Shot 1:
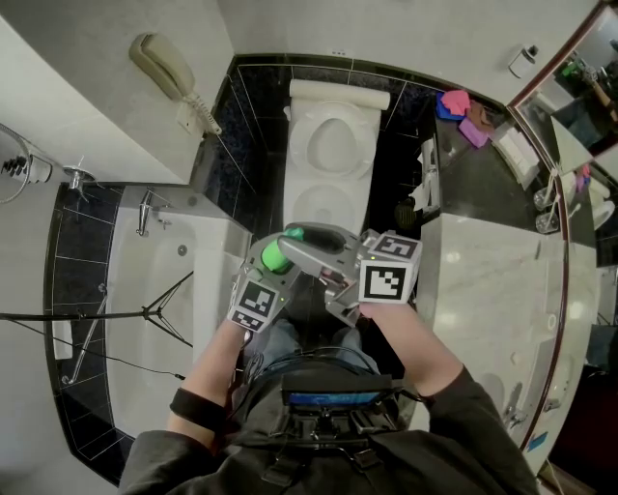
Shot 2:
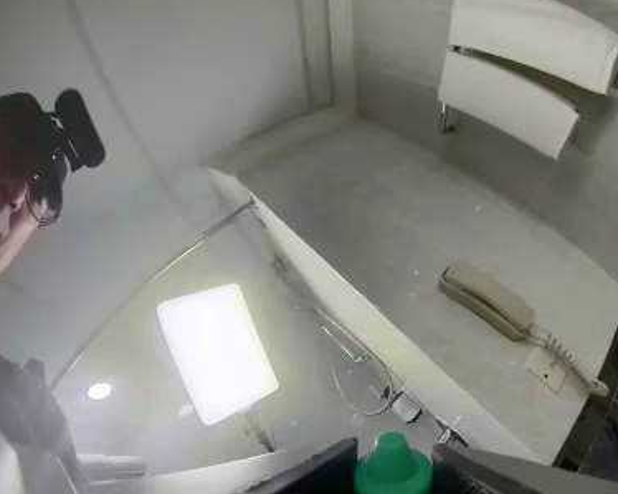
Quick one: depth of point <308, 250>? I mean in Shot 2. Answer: 689 millimetres
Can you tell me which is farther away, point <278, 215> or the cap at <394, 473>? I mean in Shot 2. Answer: point <278, 215>
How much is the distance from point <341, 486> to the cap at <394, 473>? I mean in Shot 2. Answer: 28 millimetres
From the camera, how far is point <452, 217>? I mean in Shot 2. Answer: 623 millimetres
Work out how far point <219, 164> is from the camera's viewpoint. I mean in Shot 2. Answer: 977 millimetres
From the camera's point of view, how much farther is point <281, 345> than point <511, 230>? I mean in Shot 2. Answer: 538 millimetres
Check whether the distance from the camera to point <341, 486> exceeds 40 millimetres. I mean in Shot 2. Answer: yes
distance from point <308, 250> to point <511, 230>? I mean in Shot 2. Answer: 568 millimetres
